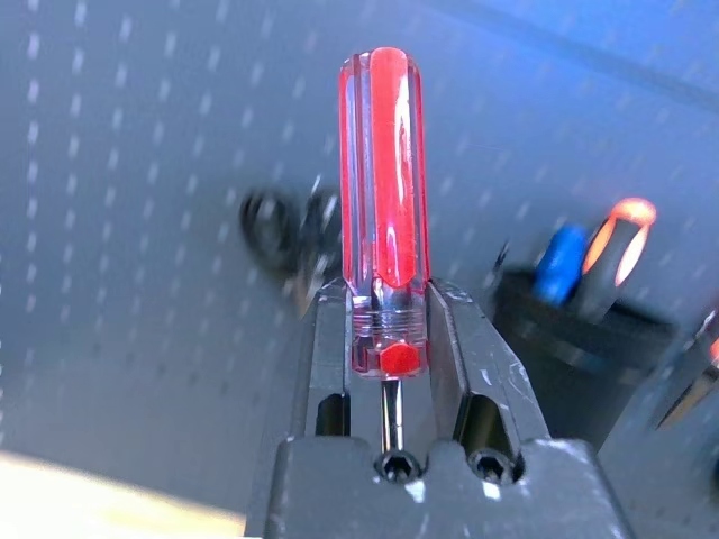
[request] Is the spot at pixel x=318, y=376 nearer to the point the photo was taken from than the spot at pixel x=297, y=47? Answer yes or no.
[reply] yes
[request] What's the camera depth reading for the spot at pixel x=649, y=160? [millimetres]
[reply] ~247 mm
[request] Please compare the spot at pixel x=510, y=247 and the spot at pixel x=545, y=339 and say which is nearer to the camera.
[reply] the spot at pixel x=545, y=339
[request] For this image, determine the depth of the spot at pixel x=429, y=122. [millimetres]
[reply] ~245 mm
[request] Using depth, how far is the spot at pixel x=220, y=148 from the spot at pixel x=297, y=47? [millimetres]
[reply] ~71 mm
[request] How far do you reckon the spot at pixel x=545, y=339 is from the spot at pixel x=318, y=376? [millimetres]
[reply] ~138 mm
